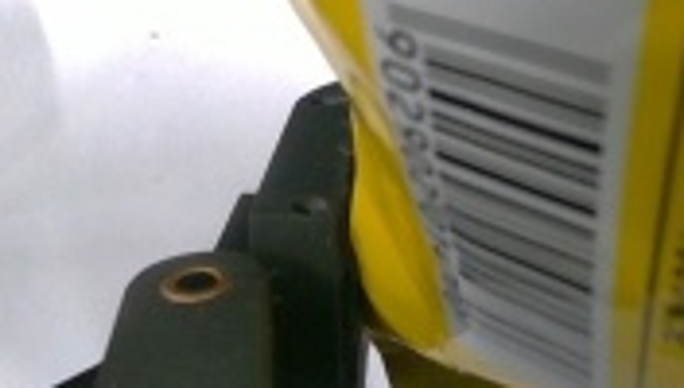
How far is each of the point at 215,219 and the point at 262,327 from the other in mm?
153

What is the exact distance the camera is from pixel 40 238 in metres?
0.238

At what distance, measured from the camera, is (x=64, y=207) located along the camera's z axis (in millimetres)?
242

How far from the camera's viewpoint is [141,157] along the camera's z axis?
0.246m

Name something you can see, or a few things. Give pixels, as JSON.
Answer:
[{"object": "barcode", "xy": [511, 168]}]

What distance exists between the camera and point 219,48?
0.872 ft

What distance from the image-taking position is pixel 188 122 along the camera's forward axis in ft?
0.820

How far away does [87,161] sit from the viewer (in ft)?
0.823

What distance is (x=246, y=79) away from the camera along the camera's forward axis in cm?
25.5

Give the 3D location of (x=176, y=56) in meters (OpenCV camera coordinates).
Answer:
(-0.051, -0.044, 0.269)

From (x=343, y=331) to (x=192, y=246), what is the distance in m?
0.140

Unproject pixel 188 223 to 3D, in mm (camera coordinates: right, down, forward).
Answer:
(-39, 7, 228)

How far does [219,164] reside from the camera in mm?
237
